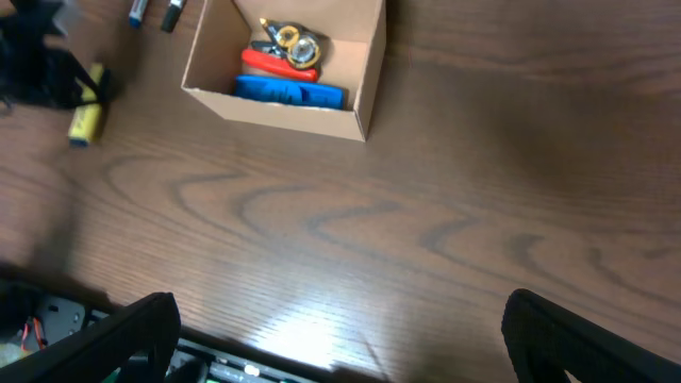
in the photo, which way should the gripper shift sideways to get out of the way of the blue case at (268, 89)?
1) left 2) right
2
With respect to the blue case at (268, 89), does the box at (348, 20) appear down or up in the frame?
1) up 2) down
1
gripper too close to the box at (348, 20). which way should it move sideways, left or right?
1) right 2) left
2
